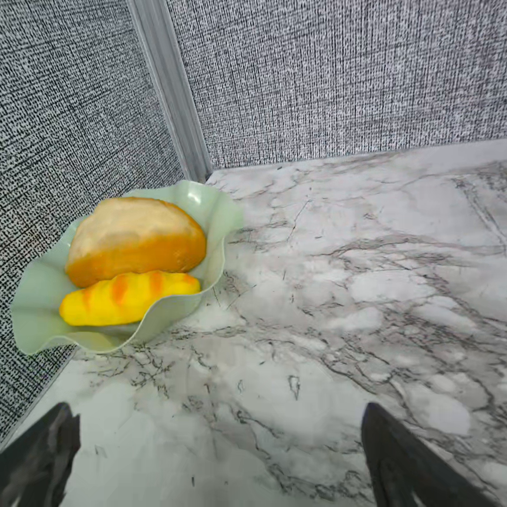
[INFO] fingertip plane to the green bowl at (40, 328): 12.4 centimetres.
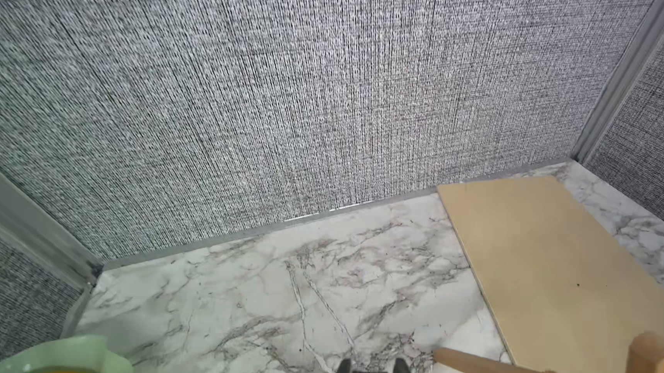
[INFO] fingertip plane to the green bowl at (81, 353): 16.2 centimetres.
